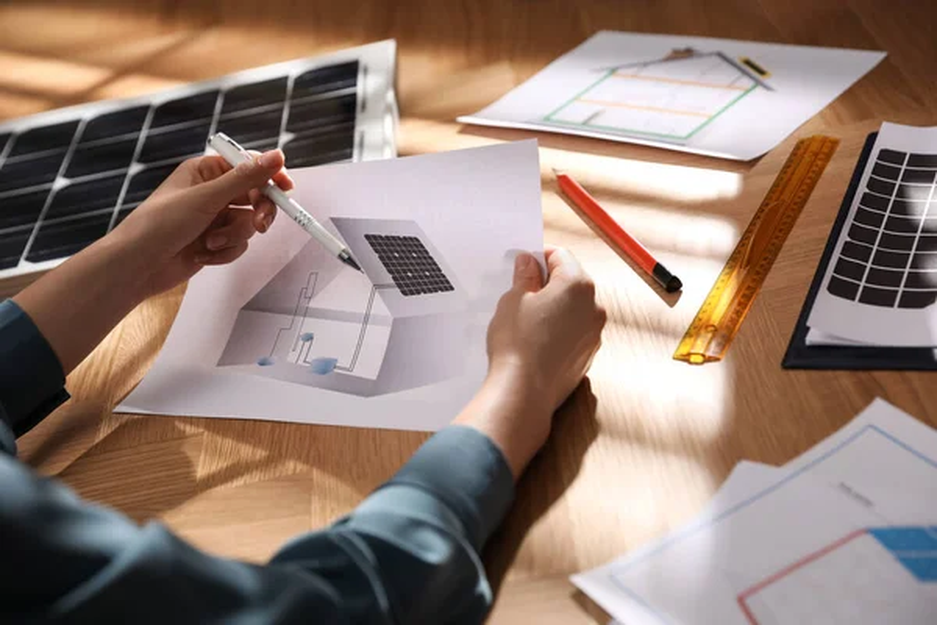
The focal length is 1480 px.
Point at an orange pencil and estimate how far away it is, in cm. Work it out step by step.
Pixel: (617, 233)
Endpoints: (555, 171), (678, 289)
Apparent size = √((678 − 555)² + (289 − 171)²) = 170 px
Physical size ≈ 12.6 cm
Depth = focal length × physical size ÷ apparent size = 1480 × 12.6 ÷ 170 = 109.7 cm
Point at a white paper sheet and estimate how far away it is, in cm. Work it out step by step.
Pixel: (681, 91)
Endpoints: (459, 119), (881, 57)
Apparent size = √((881 − 459)² + (119 − 57)²) = 427 px
Physical size ≈ 35.7 cm
Depth = focal length × physical size ÷ apparent size = 1480 × 35.7 ÷ 427 = 123.7 cm
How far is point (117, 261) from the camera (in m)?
1.075
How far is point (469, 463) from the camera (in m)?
0.889
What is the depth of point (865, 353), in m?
0.958
